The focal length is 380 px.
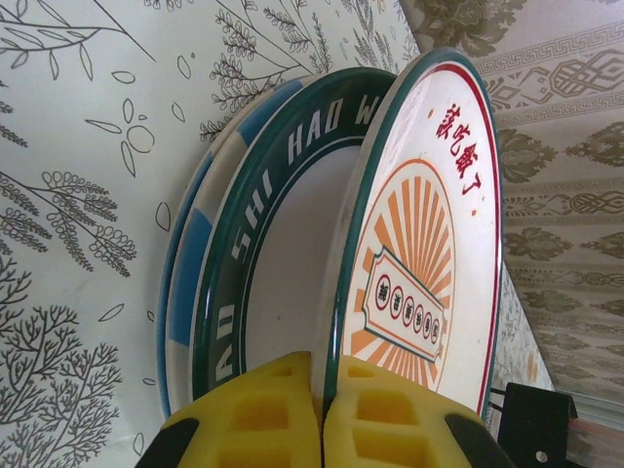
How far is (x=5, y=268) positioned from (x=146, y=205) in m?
0.038

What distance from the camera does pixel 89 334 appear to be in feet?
0.338

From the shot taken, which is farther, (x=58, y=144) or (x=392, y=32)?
(x=392, y=32)

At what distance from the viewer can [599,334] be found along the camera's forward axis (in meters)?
0.550

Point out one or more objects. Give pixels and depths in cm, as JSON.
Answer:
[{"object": "green-rimmed plate", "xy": [283, 244], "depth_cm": 13.3}]

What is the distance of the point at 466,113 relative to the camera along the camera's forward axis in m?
0.160

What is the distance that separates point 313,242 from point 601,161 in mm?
300

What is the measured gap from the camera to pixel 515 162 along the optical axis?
349 millimetres

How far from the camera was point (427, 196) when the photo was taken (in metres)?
0.161

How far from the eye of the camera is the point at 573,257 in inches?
16.88

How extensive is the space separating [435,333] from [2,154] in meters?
0.175

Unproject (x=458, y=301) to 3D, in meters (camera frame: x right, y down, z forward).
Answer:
(0.078, 0.037, 0.206)

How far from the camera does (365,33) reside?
203 millimetres

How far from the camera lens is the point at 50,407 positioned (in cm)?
9.6

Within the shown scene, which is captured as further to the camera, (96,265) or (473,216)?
(473,216)

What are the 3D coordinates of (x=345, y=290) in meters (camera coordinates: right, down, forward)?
(0.006, 0.011, 0.073)

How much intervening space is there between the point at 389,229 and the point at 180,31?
95 mm

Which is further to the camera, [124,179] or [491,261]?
[491,261]
